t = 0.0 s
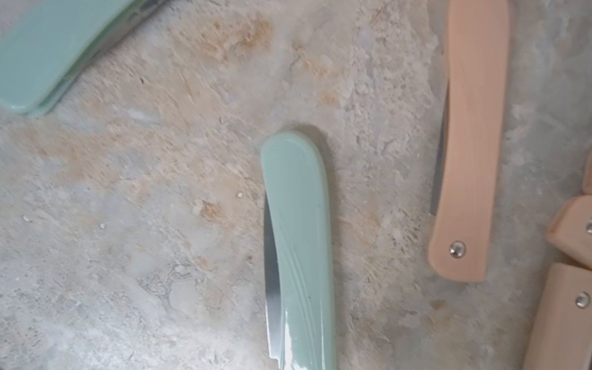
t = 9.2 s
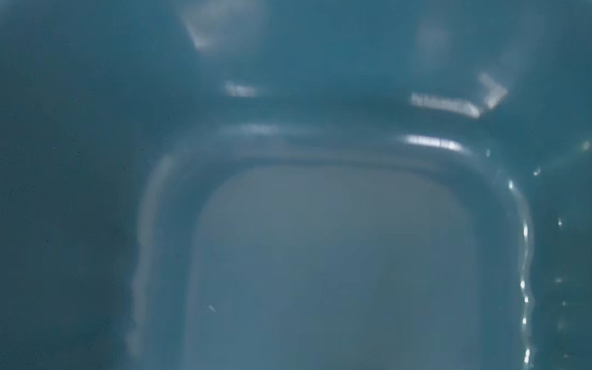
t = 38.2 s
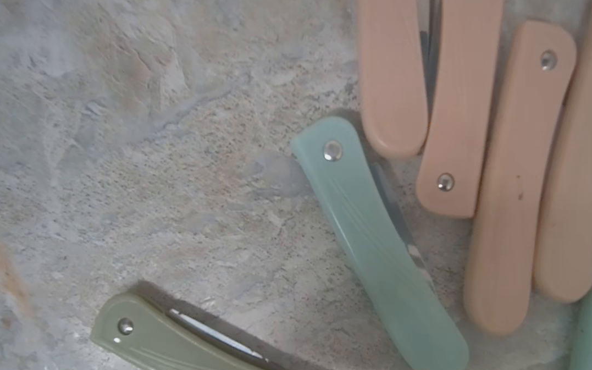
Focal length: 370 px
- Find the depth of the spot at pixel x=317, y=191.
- I'd say 13.3 centimetres.
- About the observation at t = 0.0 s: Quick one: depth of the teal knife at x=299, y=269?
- About 13.4 centimetres from the camera.
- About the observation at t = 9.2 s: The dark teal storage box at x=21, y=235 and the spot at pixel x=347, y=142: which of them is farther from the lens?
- The spot at pixel x=347, y=142, I'd say.
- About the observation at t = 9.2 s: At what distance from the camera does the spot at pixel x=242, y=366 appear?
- The spot at pixel x=242, y=366 sits about 12.3 centimetres away.
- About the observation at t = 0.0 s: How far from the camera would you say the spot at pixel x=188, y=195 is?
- It's 15.6 centimetres away.
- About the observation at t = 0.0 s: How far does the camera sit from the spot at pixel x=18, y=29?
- Estimated at 16.0 centimetres.
